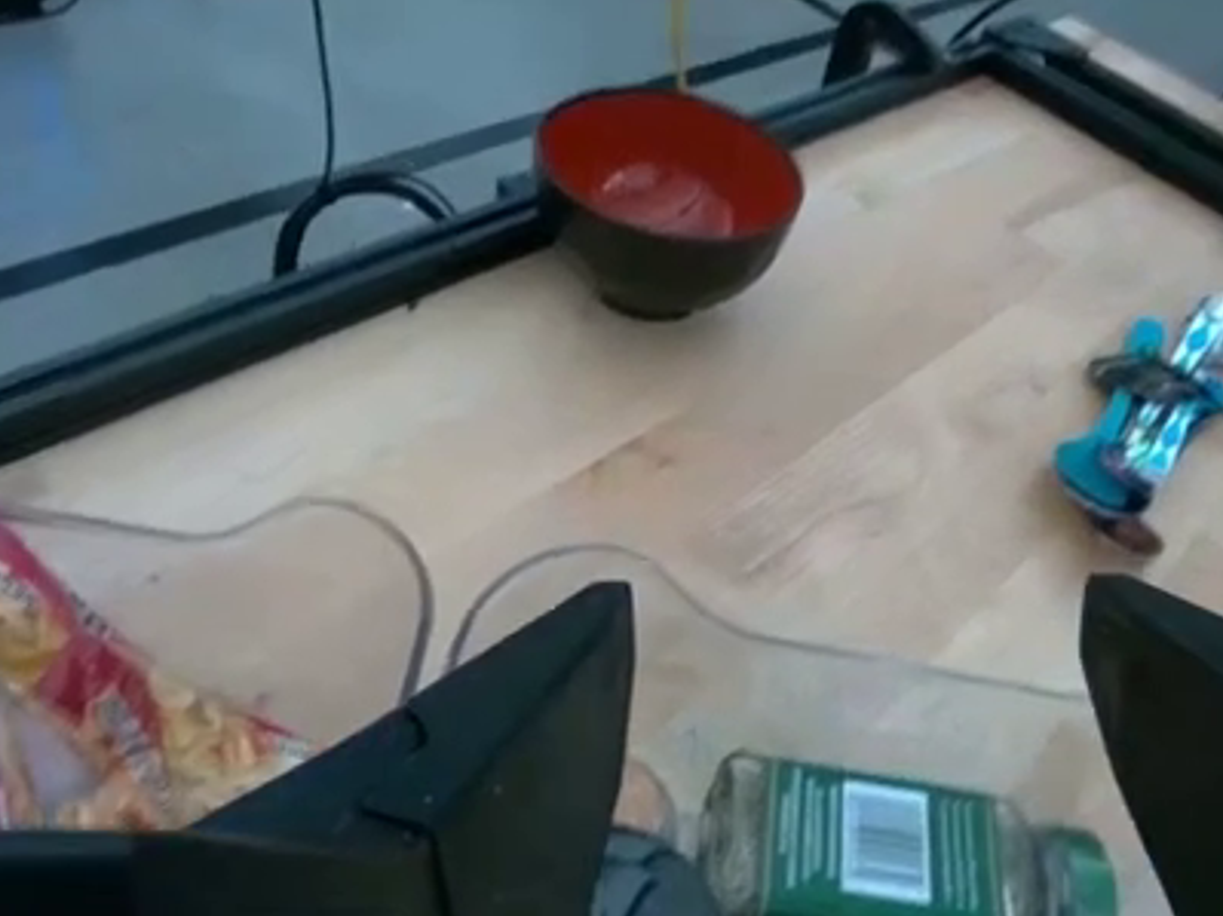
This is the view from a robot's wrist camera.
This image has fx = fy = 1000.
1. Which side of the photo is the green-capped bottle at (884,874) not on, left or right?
Left.
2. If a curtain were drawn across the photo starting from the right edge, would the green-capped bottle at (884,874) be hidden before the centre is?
Yes.
